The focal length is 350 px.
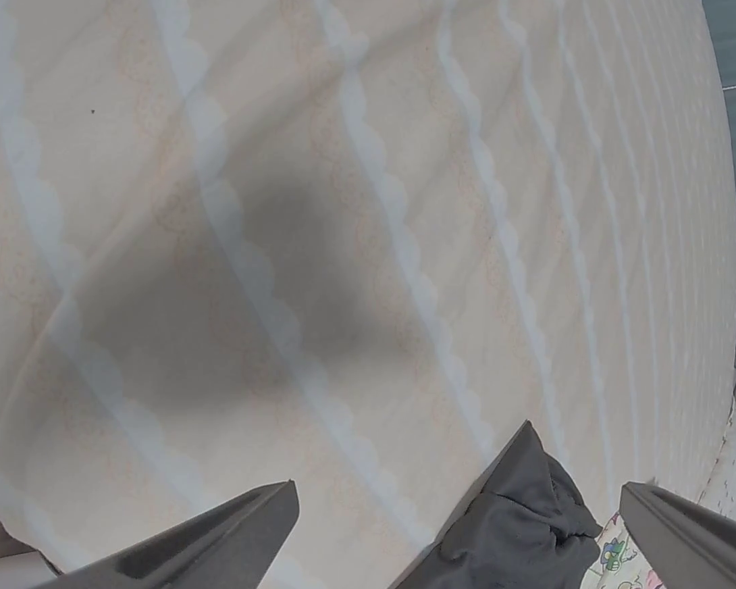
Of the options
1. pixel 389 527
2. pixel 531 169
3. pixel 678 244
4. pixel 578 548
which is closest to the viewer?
pixel 389 527

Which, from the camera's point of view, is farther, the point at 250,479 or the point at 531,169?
the point at 531,169

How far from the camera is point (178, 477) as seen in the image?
14.3cm

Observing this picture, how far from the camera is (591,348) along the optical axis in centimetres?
28.8

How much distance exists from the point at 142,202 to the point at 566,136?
0.291 metres

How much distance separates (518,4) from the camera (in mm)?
215

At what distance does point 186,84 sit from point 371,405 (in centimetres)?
17.7

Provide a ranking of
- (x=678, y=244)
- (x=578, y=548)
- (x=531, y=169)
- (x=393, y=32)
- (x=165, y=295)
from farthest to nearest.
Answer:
(x=678, y=244) → (x=578, y=548) → (x=531, y=169) → (x=393, y=32) → (x=165, y=295)

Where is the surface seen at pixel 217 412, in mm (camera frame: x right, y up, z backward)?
(-69, -51, -151)

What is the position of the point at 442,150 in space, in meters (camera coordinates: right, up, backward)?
(0.041, 0.084, -0.196)

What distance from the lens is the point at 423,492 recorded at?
8.19 inches

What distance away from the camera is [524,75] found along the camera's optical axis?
223 mm

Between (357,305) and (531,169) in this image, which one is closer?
(357,305)

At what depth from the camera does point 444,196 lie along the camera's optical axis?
199 mm

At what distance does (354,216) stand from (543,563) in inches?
12.91

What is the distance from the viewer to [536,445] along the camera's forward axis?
0.796 feet

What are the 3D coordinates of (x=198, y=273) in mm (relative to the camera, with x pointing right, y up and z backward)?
(-71, 9, -146)

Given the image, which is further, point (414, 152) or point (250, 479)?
point (414, 152)

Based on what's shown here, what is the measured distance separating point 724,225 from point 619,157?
0.698m

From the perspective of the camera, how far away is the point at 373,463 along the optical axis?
0.624 ft

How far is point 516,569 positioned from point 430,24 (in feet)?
1.332

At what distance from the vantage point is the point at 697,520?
1.72 inches

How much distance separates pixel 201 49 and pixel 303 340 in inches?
5.49
